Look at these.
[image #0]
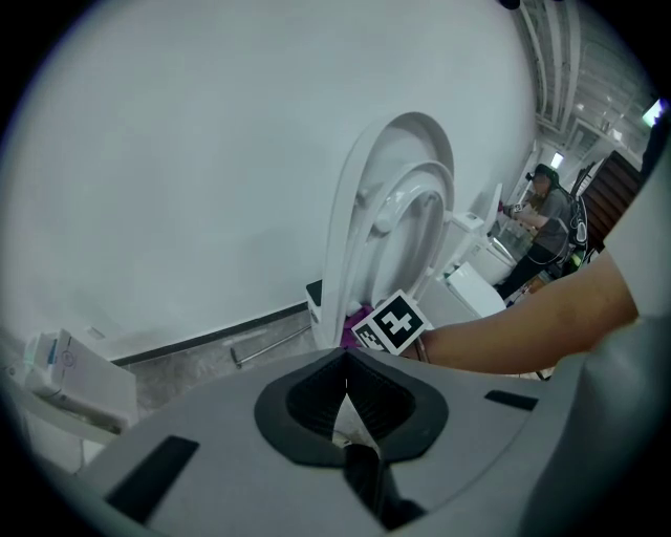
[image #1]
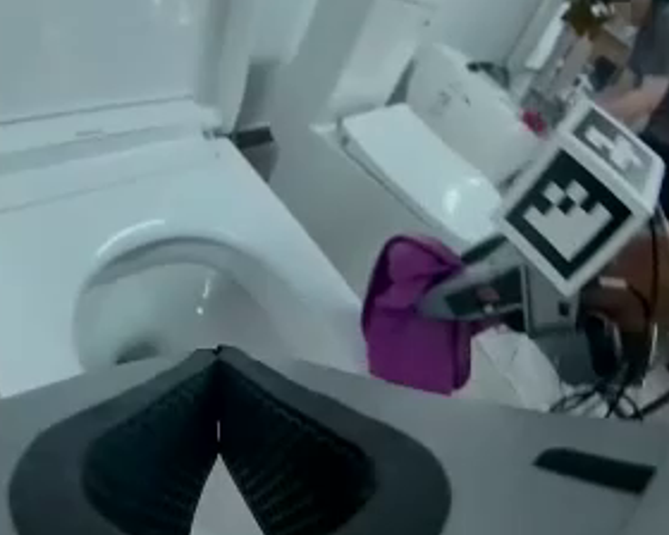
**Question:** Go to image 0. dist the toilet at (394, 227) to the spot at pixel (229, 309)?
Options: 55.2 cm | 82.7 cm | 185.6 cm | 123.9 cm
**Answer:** 82.7 cm

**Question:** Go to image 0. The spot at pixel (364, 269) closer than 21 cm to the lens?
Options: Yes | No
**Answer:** No

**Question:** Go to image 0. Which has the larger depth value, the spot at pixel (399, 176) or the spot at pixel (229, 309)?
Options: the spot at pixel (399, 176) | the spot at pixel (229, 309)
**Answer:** the spot at pixel (229, 309)

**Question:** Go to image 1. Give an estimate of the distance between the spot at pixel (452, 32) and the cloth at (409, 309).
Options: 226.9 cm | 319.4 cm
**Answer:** 226.9 cm

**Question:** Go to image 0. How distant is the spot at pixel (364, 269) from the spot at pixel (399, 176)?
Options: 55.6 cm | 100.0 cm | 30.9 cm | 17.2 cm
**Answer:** 17.2 cm

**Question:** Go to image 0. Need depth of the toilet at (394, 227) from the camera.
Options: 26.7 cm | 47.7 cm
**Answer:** 26.7 cm

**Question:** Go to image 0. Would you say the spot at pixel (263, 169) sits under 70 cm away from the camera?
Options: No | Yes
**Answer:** Yes

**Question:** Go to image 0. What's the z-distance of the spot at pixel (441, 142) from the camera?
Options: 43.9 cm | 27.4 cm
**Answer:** 27.4 cm

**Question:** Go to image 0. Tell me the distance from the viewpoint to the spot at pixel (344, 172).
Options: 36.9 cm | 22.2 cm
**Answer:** 22.2 cm

